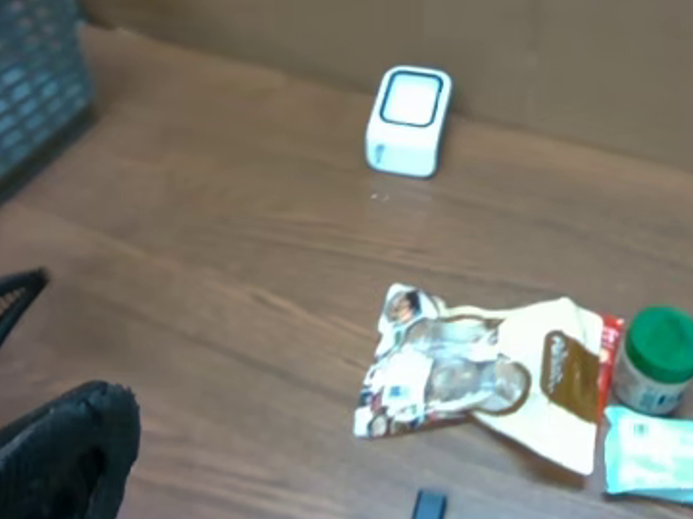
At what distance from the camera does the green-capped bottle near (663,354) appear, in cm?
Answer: 50.8 centimeters.
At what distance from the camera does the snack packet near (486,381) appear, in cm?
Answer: 54.3 centimeters.
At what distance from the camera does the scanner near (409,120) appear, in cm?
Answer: 77.0 centimeters.
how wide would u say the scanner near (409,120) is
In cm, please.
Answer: 9.3 centimeters.
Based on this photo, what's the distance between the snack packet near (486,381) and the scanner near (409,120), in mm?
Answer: 348 millimeters.
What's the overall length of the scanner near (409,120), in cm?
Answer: 14.1 centimeters.
